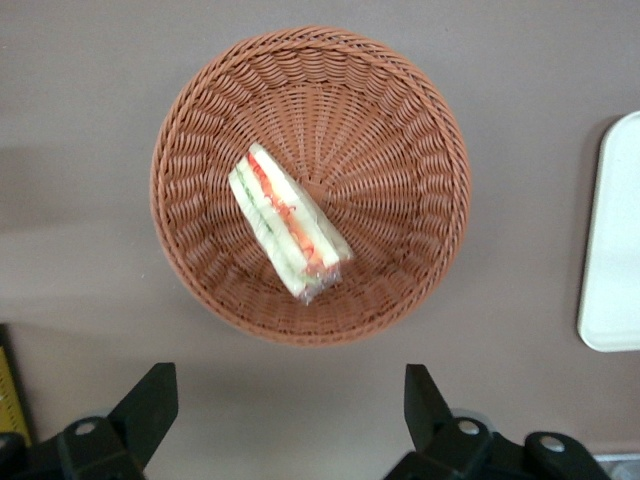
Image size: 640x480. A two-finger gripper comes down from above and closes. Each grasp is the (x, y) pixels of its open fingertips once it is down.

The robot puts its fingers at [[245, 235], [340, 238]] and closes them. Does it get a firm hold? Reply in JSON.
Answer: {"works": false, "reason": "slips"}

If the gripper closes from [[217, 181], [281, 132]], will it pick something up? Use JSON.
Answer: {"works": false, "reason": "slips"}

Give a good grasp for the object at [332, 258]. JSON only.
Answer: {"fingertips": [[256, 264], [330, 208]]}

